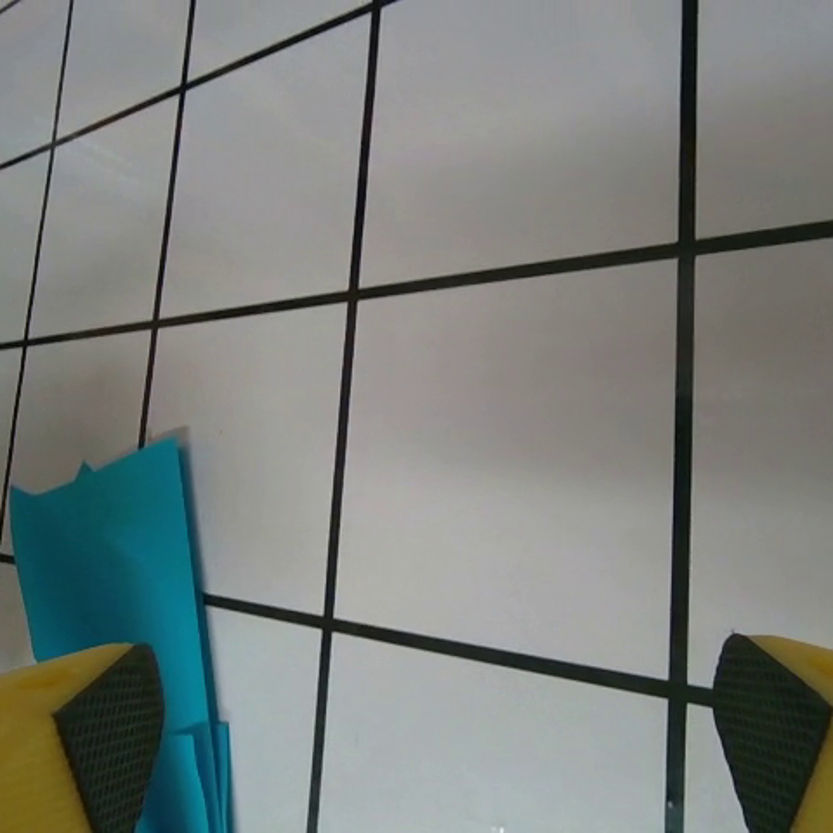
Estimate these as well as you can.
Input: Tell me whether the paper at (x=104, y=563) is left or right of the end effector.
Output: left
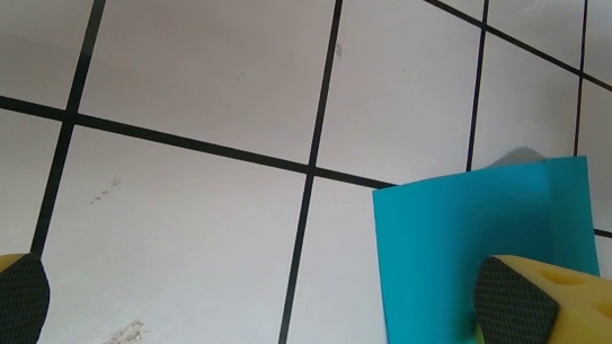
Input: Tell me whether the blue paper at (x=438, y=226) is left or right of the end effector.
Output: right
